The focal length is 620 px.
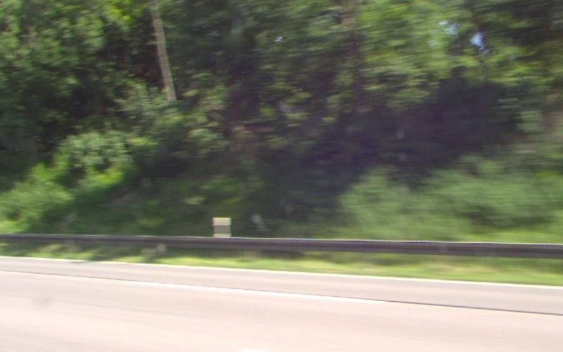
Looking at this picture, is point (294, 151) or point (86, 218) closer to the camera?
point (294, 151)

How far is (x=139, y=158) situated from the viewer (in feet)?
101

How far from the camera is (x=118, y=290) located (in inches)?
483

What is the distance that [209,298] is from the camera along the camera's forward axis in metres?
10.9

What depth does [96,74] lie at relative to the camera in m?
41.1

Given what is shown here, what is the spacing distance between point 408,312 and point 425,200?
10.8 meters

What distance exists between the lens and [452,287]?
11.9 metres

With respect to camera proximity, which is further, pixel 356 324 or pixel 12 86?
pixel 12 86

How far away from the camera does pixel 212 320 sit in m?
8.76

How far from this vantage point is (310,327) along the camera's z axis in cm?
796

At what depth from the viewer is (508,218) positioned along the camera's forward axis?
17.5m

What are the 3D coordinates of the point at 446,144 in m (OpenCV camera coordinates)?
(5.83, -1.08, 21.27)

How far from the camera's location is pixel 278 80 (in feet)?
92.2

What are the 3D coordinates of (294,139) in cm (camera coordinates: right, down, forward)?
(62, -147, 2640)

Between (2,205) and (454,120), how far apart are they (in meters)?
23.8

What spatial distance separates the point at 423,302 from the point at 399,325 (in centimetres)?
231

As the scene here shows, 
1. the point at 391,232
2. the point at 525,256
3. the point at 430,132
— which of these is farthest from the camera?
the point at 430,132

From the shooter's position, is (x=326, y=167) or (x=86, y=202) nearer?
(x=326, y=167)

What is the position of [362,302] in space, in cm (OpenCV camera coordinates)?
(136, 202, 1009)

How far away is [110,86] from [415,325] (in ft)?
119

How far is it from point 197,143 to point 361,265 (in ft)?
56.5

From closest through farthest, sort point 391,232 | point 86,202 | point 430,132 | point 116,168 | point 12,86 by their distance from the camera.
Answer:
point 391,232
point 430,132
point 86,202
point 116,168
point 12,86

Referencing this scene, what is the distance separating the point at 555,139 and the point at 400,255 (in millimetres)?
6548
